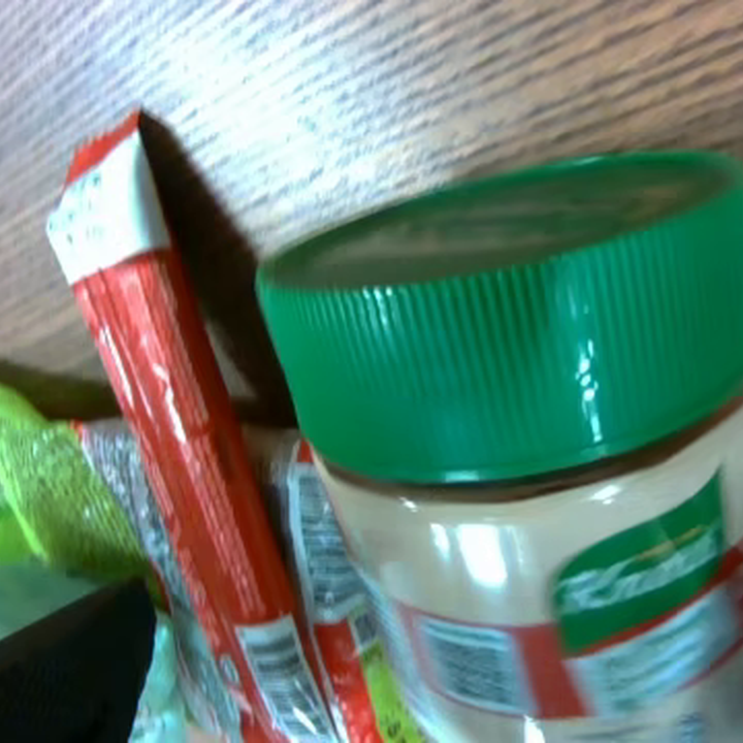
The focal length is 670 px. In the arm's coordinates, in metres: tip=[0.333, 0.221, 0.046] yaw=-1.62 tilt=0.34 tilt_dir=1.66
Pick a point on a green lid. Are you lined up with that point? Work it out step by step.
Green lid: at (517, 320)
Going straight down, the gripper lands at: (560, 418)
Gap right in the picture ≈ 0.007 m (as if seen from straight overhead; perspective puts the point's pixel left of the landing spot)
Gap up in the picture ≈ 0.047 m
Picture right, in the arm's axes = (cos(yaw), sin(yaw)) = (cos(-1.62), sin(-1.62)) = (-0.049, -0.999)
Picture up, in the arm's axes = (-sin(yaw), cos(yaw)) = (0.999, -0.049)
Move = gap right × picture right + gap up × picture up = 0.007 × (-0.049, -0.999) + 0.047 × (0.999, -0.049) = (0.047, -0.009) m
New position = tip + move = (0.333, 0.221) + (0.047, -0.009) = (0.380, 0.212) m
Length of the move = √(0.047² + (-0.009)²) = 0.048 m
Lined up (within 0.02 m)? 0.048 ≥ 0.02, so no
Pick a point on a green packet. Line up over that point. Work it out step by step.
Green packet: at (21, 506)
Going straight down, the gripper lands at: (560, 418)
Gap right in the picture ≈ -0.157 m
Gap up in the picture ≈ -0.053 m
Picture right, in the arm's axes = (cos(yaw), sin(yaw)) = (cos(-1.62), sin(-1.62)) = (-0.049, -0.999)
Picture up, in the arm's axes = (-sin(yaw), cos(yaw)) = (0.999, -0.049)
Move = gap right × picture right + gap up × picture up = -0.157 × (-0.049, -0.999) + (-0.053) × (0.999, -0.049) = (-0.045, 0.159) m
New position = tip + move = (0.333, 0.221) + (-0.045, 0.159) = (0.288, 0.380) m
Length of the move = √((-0.045)² + 0.159²) = 0.165 m
Lined up to begin with (within 0.02 m)? 0.165 ≥ 0.02, so no
